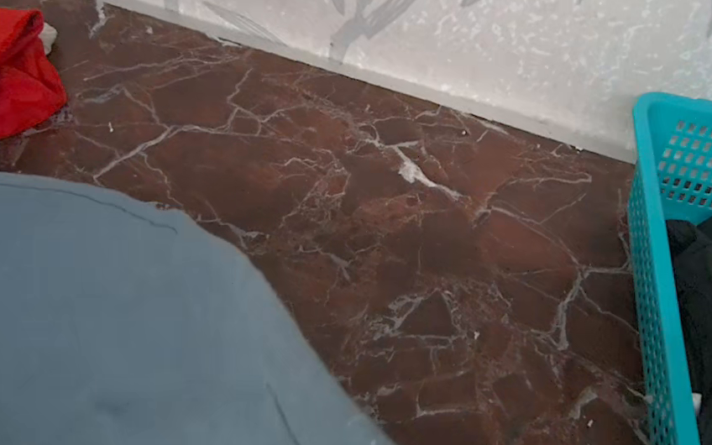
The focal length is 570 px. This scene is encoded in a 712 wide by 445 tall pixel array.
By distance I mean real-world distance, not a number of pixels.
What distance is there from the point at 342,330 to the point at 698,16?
0.422 meters

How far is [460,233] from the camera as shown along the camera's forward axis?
0.505 m

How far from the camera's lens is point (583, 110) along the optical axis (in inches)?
23.60

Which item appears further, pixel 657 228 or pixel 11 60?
pixel 11 60

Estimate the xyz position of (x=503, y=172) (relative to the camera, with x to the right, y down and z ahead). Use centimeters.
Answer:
(14.9, -4.7, 54.9)

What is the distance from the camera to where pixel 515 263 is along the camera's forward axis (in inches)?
19.23

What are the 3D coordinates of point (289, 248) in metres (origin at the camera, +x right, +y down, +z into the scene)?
(-0.052, 0.019, 0.489)

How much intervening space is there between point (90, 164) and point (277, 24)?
25.3 centimetres

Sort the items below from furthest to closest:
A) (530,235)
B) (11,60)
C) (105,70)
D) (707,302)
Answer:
1. (105,70)
2. (11,60)
3. (530,235)
4. (707,302)

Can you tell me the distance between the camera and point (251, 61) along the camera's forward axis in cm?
62.2

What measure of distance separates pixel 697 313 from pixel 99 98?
0.563 m

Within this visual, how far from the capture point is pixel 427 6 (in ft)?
1.896

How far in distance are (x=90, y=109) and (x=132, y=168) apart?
0.282ft

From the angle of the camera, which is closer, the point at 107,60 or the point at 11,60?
the point at 11,60

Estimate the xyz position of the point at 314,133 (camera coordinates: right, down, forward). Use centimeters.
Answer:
(-3.7, -8.3, 56.5)

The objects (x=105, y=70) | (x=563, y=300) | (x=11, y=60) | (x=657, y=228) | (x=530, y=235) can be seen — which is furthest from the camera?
(x=105, y=70)

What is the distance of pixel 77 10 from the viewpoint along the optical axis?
0.654m

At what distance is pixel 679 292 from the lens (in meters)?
0.428

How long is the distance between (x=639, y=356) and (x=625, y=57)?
282 millimetres

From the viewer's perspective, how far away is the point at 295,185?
0.527 m

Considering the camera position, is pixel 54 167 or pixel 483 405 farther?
pixel 54 167

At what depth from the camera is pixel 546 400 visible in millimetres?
420

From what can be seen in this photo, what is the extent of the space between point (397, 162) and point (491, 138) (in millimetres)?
107
